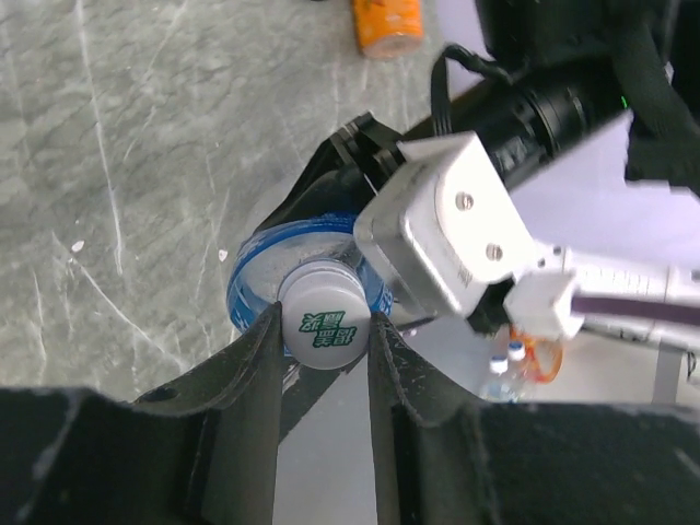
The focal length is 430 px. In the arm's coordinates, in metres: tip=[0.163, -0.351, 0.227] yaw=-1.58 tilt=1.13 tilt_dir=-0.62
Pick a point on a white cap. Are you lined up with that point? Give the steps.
White cap: at (326, 314)
Where the gripper would land if lowered vertically: (271, 306)
Gap right in the image: about -0.012 m (measured parallel to the ground, though from here the point appears right of the landing spot)
Gap up in the image: about 0.003 m
Image right, in the arm's axes = (cos(yaw), sin(yaw)) = (cos(-1.58), sin(-1.58)) = (-0.009, -1.000)
Image up, in the arm's axes = (-sin(yaw), cos(yaw)) = (1.000, -0.009)
Move = gap right * image right + gap up * image up = -0.012 * (-0.009, -1.000) + 0.003 * (1.000, -0.009) = (0.003, 0.012) m
Target = tip + move = (0.163, -0.351) + (0.003, 0.012) = (0.166, -0.339) m
Length of the move = sqrt(0.003^2 + 0.012^2) = 0.012 m
Lined up (within 0.02 m)? 0.012 < 0.02, so yes
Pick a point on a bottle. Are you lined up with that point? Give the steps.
Bottle: at (304, 265)
Where the gripper would land if lowered vertically: (271, 306)
Gap right in the image: about -0.010 m (measured parallel to the ground, though from here the point appears right of the landing spot)
Gap up in the image: about 0.018 m
Image right, in the arm's axes = (cos(yaw), sin(yaw)) = (cos(-1.58), sin(-1.58)) = (-0.009, -1.000)
Image up, in the arm's axes = (-sin(yaw), cos(yaw)) = (1.000, -0.009)
Move = gap right * image right + gap up * image up = -0.010 * (-0.009, -1.000) + 0.018 * (1.000, -0.009) = (0.018, 0.010) m
Target = tip + move = (0.163, -0.351) + (0.018, 0.010) = (0.181, -0.341) m
Length of the move = sqrt(0.018^2 + 0.010^2) = 0.021 m
Lined up (within 0.02 m)? 0.021 >= 0.02, so no
